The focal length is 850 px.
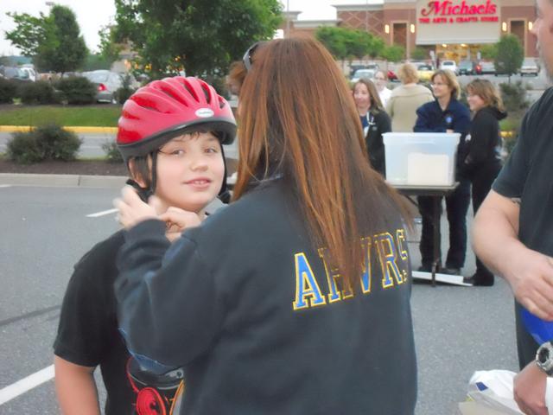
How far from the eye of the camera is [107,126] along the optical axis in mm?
24859

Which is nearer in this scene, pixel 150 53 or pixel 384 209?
pixel 384 209

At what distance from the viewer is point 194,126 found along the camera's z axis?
7.23 ft

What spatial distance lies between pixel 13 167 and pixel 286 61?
1438cm

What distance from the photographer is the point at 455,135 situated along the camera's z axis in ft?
24.3

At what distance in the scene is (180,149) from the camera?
2.23 metres

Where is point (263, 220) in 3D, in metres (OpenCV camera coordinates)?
(-0.02, 0.03, 1.67)

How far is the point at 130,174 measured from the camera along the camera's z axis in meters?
2.29

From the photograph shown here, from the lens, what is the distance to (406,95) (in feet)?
35.0

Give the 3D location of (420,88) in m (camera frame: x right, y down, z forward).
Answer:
(1.79, -1.48, 10.58)

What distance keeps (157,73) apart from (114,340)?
774 inches

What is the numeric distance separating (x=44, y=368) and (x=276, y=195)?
4.06 meters

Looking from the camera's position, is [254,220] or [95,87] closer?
[254,220]

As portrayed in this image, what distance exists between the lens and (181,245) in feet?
5.42

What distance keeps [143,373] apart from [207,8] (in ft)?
62.8

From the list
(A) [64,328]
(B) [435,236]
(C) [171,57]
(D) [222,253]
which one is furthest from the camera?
(C) [171,57]

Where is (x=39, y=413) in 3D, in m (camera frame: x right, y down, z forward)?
(-1.31, 1.14, 4.68)

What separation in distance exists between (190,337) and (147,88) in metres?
0.90

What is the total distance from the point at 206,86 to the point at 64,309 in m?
0.75

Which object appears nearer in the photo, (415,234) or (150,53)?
(415,234)

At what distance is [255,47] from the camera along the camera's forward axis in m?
2.00

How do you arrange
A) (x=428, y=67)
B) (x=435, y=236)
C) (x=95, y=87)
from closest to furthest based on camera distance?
(x=435, y=236) < (x=95, y=87) < (x=428, y=67)

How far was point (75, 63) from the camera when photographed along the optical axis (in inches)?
1564
